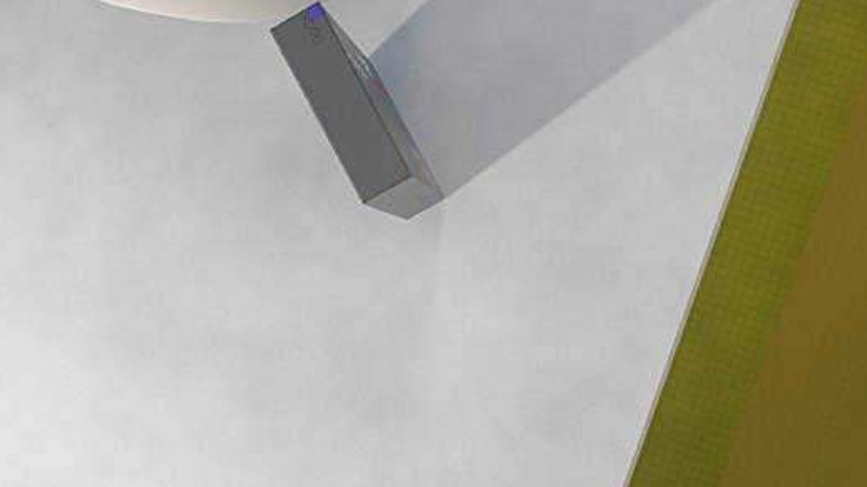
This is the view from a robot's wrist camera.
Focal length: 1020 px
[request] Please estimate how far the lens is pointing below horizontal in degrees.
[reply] 84°
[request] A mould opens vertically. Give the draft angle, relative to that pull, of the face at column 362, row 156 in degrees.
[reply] 90°
